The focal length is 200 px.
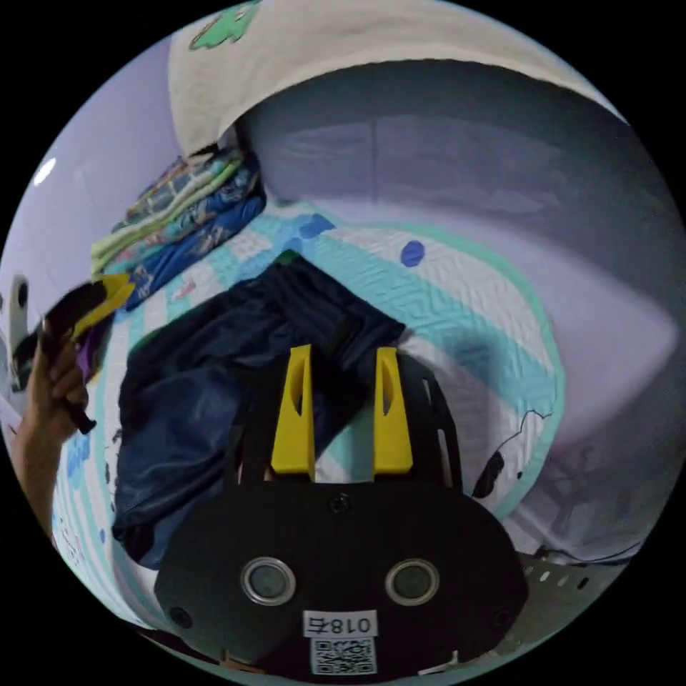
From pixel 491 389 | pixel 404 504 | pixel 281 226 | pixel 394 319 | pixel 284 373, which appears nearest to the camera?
pixel 404 504

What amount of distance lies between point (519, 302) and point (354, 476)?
0.212 meters

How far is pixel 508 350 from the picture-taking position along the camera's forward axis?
0.455ft

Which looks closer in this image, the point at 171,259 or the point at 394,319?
the point at 394,319

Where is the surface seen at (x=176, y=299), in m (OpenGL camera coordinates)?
(-0.345, 0.106, -0.330)

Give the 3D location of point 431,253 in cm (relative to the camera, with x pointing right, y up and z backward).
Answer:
(9.8, 10.5, -19.4)

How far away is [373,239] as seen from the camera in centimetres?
23.7

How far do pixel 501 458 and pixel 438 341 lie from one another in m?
0.107

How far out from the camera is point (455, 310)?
0.544 ft

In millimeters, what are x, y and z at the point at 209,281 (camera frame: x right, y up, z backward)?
(-264, 135, -339)

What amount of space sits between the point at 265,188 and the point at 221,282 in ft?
1.080

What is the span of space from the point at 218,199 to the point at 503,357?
62.5 cm

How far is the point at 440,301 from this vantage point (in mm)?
174

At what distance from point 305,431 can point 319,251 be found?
10.17 inches

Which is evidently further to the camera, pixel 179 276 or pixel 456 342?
pixel 179 276

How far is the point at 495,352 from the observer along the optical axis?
0.464 ft

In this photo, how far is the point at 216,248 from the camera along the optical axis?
16.42 inches

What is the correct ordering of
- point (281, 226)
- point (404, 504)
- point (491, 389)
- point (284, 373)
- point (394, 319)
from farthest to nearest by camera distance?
1. point (281, 226)
2. point (394, 319)
3. point (491, 389)
4. point (284, 373)
5. point (404, 504)

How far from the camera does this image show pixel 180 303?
1.042ft

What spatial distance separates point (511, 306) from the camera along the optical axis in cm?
14.9

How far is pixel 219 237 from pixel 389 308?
47.7 centimetres

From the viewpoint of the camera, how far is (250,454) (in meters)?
0.062
